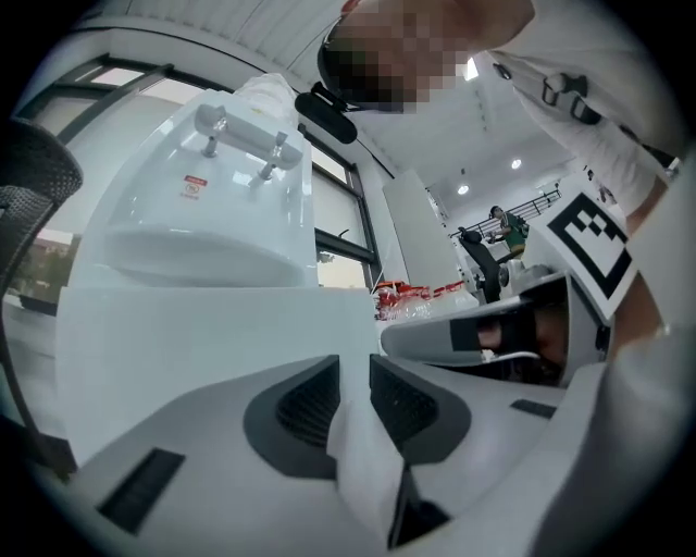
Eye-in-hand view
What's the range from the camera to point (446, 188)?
approx. 16.1 feet
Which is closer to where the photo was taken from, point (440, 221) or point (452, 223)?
point (440, 221)
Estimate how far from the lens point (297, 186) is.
approx. 1.0 feet
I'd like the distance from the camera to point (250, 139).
approx. 0.8 feet
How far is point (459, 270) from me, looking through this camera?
approx. 3.8 feet
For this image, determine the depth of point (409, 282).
approx. 4.6 feet
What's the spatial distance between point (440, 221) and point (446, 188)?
approx. 16.8 feet
